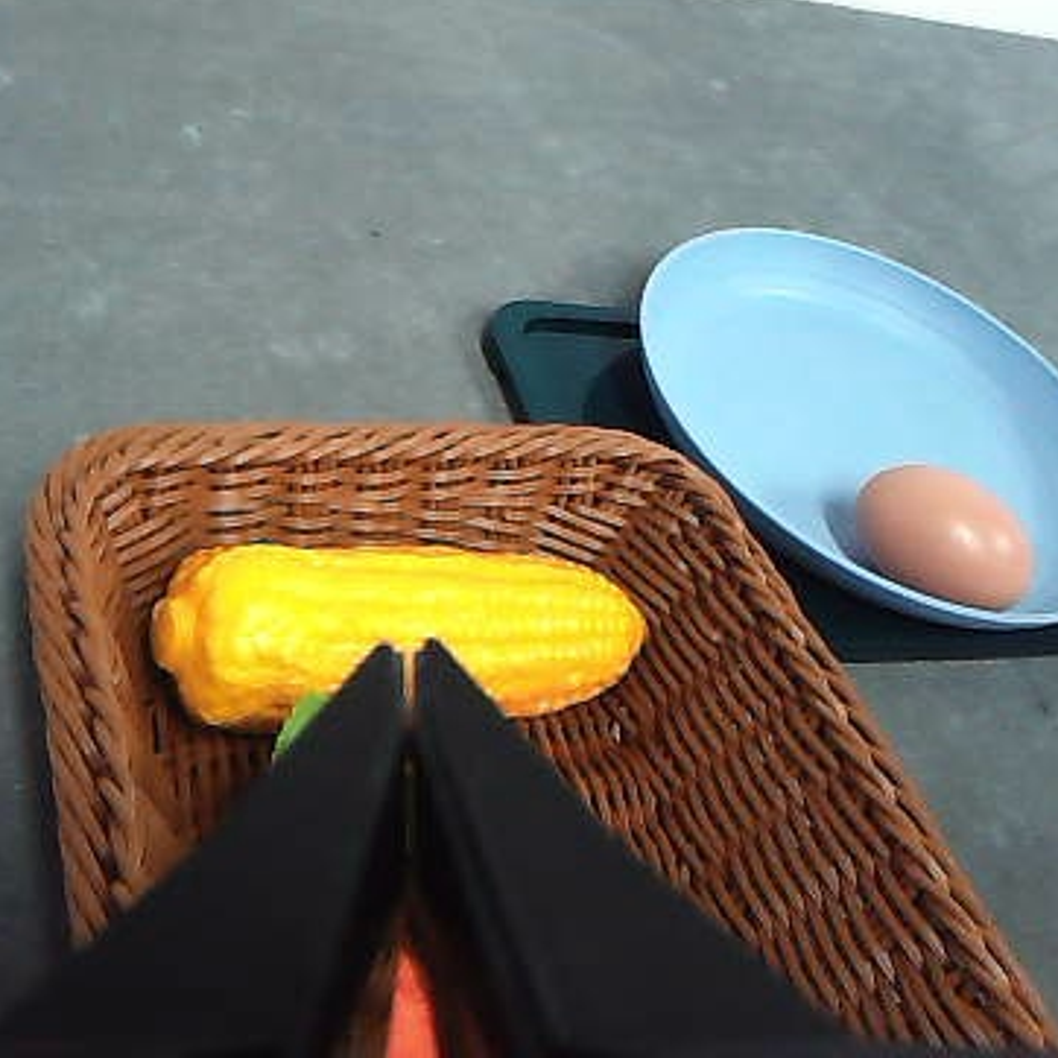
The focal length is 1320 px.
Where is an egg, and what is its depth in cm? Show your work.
Position in the image: (936, 530)
Opposite edges: (927, 592), (965, 479)
Apparent size = sqrt((965 - 927)**2 + (592 - 479)**2) = 119 px
Real size ~ 4.4 cm
Depth = focal length * real size / apparent size = 1320 * 4.4 / 119 = 48.8 cm
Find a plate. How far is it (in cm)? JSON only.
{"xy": [813, 363], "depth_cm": 56.7}
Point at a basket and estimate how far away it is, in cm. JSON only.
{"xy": [735, 764], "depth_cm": 35.1}
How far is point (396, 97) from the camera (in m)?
0.646
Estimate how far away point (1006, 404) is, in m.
0.571
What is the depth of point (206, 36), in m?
0.636
